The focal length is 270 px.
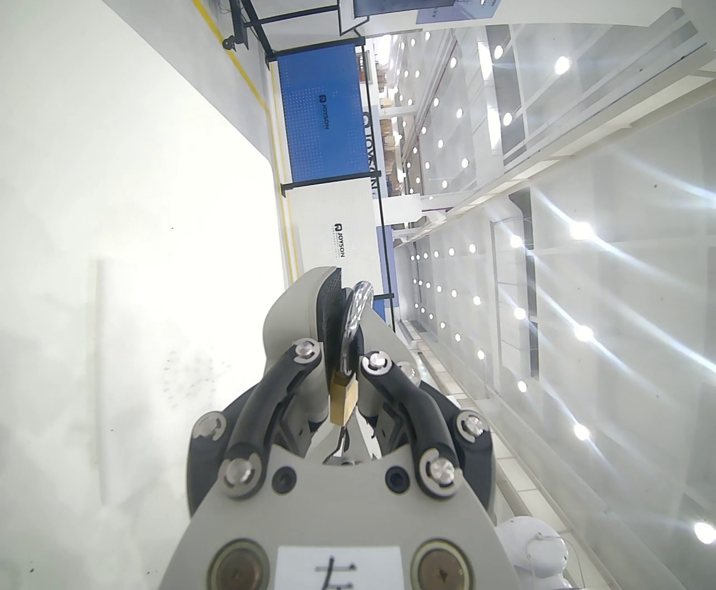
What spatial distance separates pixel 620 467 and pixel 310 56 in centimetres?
669.7

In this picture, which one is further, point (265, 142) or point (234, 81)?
point (265, 142)

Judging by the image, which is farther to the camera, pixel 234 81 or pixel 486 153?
pixel 486 153

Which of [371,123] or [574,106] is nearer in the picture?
[371,123]

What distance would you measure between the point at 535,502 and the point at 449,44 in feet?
29.627

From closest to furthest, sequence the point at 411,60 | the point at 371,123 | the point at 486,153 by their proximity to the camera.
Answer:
1. the point at 371,123
2. the point at 486,153
3. the point at 411,60

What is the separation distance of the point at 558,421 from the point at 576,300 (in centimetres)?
211.5

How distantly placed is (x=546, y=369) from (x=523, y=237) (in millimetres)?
2385

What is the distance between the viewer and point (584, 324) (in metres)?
3.834

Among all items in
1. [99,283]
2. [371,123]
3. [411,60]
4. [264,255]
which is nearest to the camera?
[99,283]

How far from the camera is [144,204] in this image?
0.844 ft

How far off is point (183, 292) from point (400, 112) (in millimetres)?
8189

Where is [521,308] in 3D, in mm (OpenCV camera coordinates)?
(3292, 253, 5017)

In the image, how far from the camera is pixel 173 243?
0.976 ft

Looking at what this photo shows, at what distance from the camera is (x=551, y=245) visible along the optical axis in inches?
166.68

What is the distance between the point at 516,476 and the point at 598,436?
1820 mm

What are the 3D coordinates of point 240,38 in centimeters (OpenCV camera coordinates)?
(-81.6, -193.9, 188.5)

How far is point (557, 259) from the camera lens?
13.587ft

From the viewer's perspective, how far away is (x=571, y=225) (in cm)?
388.9

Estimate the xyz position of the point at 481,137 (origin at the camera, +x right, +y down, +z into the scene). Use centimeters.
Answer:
(259.9, -309.4, 509.3)

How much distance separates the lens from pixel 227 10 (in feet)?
6.246

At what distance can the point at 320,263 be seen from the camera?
3.210 metres

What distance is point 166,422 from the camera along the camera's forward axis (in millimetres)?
263
